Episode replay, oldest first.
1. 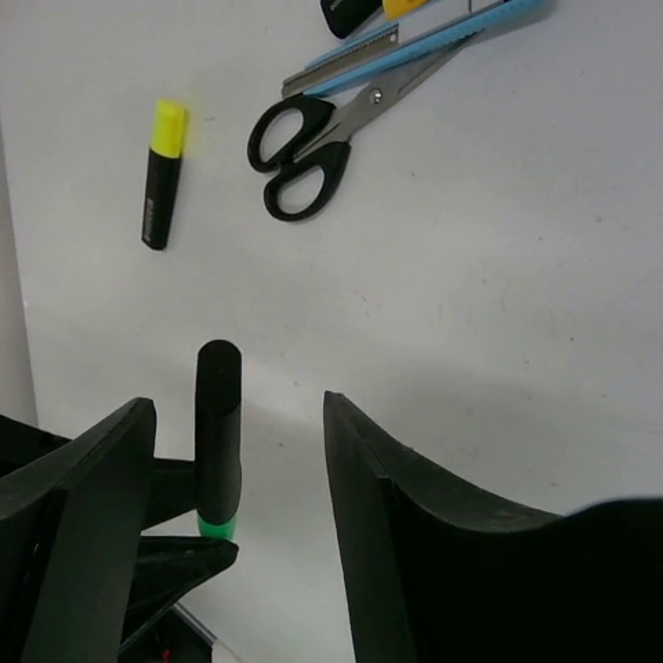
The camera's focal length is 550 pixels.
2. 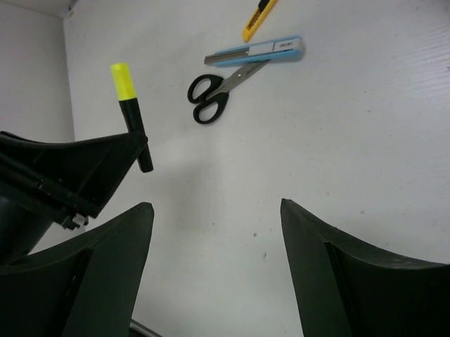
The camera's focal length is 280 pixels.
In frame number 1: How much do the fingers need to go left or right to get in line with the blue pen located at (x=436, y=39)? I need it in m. Something like 0.077 m right.
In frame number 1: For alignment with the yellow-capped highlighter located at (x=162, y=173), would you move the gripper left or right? Should be left.
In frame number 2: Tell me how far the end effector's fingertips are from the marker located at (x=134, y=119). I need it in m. About 0.154 m.
